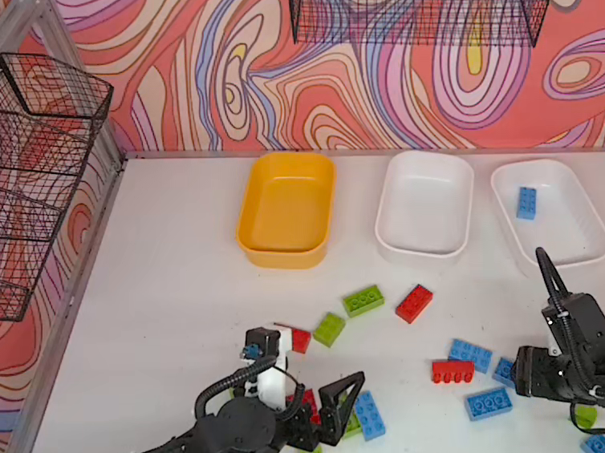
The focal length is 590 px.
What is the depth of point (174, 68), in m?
1.13
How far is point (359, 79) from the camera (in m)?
1.16
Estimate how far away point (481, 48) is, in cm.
112.4
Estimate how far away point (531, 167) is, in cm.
113.8
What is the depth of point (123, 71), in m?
1.13
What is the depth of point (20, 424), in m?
0.92
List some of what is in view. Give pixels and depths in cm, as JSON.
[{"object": "red lego brick", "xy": [410, 309], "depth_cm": 99.1}]
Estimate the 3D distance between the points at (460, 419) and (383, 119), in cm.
62.8
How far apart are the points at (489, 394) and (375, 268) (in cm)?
29.8
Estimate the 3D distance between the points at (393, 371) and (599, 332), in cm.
35.0
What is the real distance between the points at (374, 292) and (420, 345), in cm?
12.0
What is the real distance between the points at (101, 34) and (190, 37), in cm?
15.5
